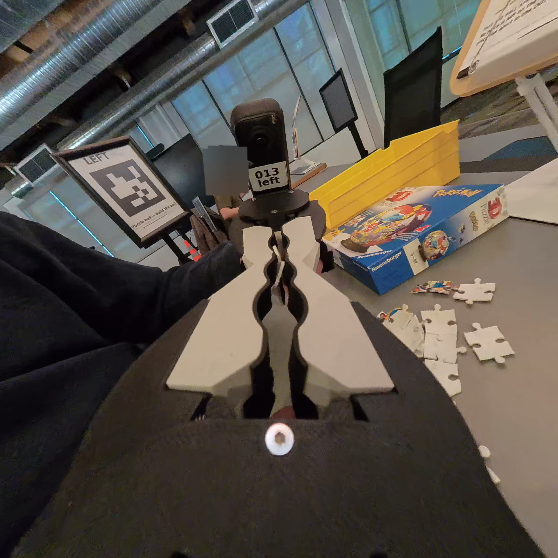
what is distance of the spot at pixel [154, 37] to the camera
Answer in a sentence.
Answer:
In camera coordinates, the spot at pixel [154, 37] has a depth of 335.8 centimeters.
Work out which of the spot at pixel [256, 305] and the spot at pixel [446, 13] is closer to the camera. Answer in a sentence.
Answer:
Comparing how far the spot at pixel [256, 305] and the spot at pixel [446, 13] are from the camera, the nearer is the spot at pixel [256, 305].
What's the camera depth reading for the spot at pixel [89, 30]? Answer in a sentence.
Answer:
The spot at pixel [89, 30] lies at roughly 234.1 centimeters from the camera.
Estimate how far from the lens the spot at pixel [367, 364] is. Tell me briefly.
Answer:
The spot at pixel [367, 364] sits 7.0 centimeters from the camera.
